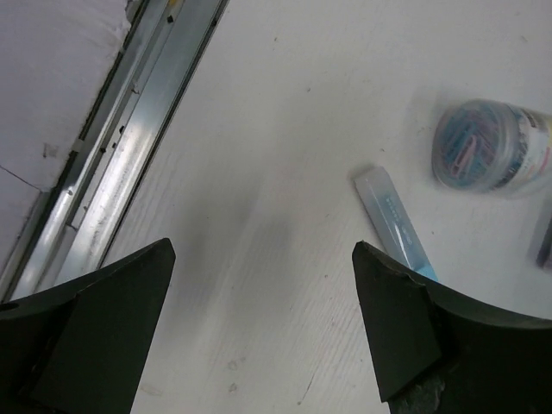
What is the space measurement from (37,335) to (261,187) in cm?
16.2

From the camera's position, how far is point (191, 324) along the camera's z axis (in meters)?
0.214

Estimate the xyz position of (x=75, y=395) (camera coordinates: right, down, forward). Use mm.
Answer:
(-49, 45, 81)

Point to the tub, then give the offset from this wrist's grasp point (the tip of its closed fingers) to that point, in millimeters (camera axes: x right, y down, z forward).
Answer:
(482, 147), offset (130, -56, 52)

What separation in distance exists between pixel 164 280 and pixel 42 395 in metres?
0.073

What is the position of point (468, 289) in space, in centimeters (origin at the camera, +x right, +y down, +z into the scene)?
(14.6, 5.8, 25.3)

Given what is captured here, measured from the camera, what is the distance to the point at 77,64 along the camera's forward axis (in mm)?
192

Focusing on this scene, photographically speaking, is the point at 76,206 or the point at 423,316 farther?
the point at 76,206

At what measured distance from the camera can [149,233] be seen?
8.16 inches

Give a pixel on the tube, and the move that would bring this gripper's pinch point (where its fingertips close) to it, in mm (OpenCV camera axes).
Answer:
(392, 223), offset (84, -9, 77)

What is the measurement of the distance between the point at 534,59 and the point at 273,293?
0.265 m

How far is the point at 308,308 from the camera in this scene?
0.229m

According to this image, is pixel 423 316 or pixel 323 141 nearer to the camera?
pixel 423 316

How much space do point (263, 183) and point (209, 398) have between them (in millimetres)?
144

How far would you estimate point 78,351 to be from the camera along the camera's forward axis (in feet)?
0.266

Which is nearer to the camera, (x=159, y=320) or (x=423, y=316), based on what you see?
(x=423, y=316)

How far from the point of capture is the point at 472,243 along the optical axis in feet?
0.828

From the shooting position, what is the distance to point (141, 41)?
0.209 metres

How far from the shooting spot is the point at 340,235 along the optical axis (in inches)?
9.11
